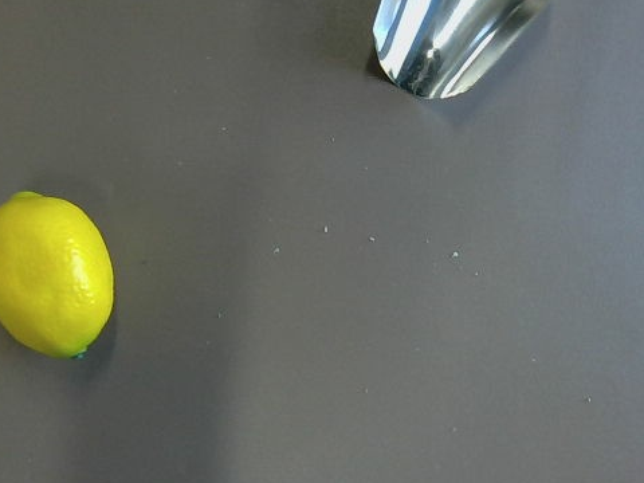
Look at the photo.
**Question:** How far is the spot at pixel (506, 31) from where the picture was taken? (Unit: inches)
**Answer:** approx. 14.4 inches

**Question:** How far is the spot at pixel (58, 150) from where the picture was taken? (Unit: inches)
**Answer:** approx. 15.0 inches

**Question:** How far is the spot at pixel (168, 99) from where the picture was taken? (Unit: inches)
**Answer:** approx. 15.1 inches

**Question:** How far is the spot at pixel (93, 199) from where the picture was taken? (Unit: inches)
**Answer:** approx. 14.9 inches

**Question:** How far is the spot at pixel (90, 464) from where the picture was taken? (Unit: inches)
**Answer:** approx. 14.7 inches

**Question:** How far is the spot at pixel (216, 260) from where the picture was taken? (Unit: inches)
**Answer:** approx. 14.9 inches

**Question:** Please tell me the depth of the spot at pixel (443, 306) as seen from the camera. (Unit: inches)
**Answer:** approx. 15.0 inches

